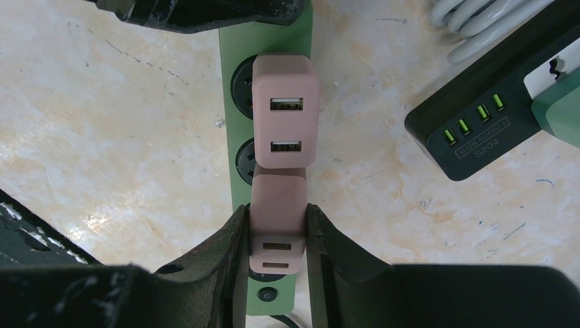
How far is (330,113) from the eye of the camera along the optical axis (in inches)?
7.73

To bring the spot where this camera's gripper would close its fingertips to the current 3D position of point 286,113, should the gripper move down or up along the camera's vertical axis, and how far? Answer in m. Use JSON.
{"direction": "up", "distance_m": 0.041}

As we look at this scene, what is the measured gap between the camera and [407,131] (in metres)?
0.207

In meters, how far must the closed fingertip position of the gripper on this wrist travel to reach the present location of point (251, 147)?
0.042

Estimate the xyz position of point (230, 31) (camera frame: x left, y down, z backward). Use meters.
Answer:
(0.028, -0.064, -0.140)

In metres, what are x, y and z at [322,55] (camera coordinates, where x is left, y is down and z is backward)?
(-0.019, -0.066, -0.177)

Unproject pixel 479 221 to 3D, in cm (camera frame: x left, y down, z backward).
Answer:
(-16.7, 4.9, -25.8)

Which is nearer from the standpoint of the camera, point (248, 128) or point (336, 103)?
point (248, 128)

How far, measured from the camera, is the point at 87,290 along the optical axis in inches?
1.24

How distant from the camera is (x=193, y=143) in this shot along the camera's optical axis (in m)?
0.201

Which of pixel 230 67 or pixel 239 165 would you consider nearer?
pixel 230 67

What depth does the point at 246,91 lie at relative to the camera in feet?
0.505

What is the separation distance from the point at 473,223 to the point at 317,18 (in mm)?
218

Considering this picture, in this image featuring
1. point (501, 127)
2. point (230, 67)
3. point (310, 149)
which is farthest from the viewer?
point (501, 127)

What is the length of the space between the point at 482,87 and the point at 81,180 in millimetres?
270

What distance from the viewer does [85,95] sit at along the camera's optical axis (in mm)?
180

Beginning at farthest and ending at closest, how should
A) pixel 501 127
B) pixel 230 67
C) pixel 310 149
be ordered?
1. pixel 501 127
2. pixel 230 67
3. pixel 310 149

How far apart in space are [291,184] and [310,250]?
0.032m

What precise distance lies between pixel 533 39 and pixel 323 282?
0.606 ft

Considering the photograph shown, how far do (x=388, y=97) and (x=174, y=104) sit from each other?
138mm

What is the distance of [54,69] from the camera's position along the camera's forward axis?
171mm

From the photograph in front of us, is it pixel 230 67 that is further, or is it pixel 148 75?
pixel 148 75

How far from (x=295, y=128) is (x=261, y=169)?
2.6 cm

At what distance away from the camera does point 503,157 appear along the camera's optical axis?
22.4 cm

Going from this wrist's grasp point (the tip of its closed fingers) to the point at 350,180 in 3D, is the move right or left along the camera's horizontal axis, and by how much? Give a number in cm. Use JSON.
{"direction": "right", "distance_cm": 5.0}

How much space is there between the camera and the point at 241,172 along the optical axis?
18.0cm

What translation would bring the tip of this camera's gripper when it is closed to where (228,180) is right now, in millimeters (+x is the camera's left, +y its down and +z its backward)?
(41, -10, -70)
